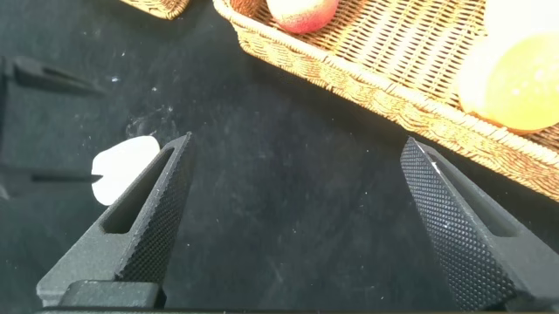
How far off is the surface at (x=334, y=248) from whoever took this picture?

about 0.26 meters

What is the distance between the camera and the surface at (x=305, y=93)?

about 0.30 meters

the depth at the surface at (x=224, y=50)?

about 0.33 meters

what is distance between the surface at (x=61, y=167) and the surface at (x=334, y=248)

about 0.35 meters

